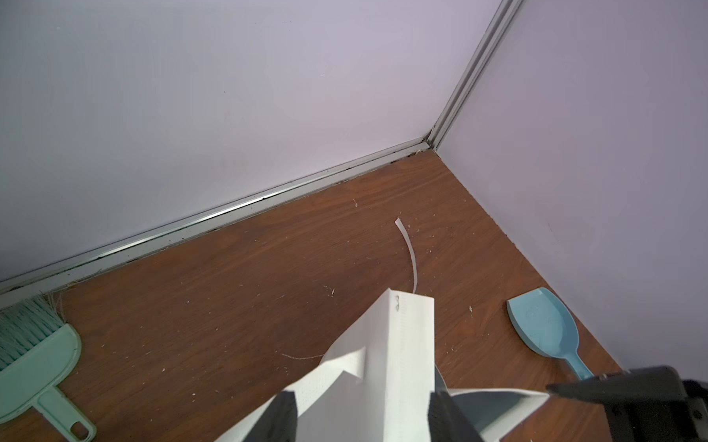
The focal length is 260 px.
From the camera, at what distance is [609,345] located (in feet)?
1.814

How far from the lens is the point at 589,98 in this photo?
47.2cm

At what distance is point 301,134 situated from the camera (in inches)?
19.33

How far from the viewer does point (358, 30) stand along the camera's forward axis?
402 mm

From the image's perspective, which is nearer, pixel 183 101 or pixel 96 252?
pixel 183 101

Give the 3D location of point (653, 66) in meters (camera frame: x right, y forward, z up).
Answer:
(0.447, 0.401, 0.215)

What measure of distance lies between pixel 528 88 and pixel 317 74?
0.430 m

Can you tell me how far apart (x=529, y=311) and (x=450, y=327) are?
204mm

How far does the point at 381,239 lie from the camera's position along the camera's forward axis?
1.805 feet

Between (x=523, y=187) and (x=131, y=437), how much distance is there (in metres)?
0.799

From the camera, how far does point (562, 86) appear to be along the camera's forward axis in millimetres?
499

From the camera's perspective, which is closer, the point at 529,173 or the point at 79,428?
the point at 79,428

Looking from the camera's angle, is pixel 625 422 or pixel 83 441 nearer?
pixel 625 422

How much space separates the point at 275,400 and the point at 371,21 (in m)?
0.455

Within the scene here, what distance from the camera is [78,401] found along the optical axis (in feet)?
1.055

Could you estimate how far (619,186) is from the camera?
1.543 ft

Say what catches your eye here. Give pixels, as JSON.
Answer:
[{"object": "green hand brush", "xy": [25, 358]}]

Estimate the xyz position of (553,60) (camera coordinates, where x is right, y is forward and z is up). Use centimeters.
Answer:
(36.8, 50.1, 27.4)
